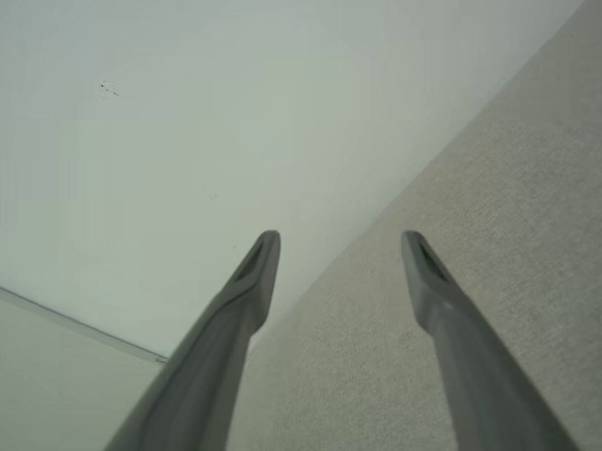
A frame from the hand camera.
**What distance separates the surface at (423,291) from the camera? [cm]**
7.9

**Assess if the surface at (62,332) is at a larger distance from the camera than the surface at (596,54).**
Yep.

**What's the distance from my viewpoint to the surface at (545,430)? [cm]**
4.6

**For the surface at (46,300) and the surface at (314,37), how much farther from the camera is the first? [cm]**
54.0

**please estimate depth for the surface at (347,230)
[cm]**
68.4

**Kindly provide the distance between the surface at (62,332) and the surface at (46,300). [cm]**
12.0

